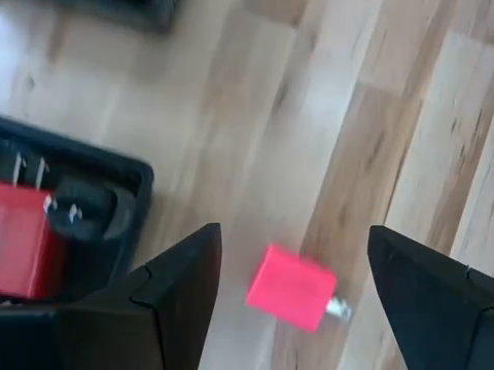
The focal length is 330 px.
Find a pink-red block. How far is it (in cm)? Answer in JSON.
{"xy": [291, 288], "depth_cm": 16.9}
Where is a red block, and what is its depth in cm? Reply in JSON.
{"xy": [3, 250], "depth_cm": 17.0}
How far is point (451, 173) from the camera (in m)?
0.20
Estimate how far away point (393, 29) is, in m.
0.21
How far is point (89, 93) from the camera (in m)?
0.20
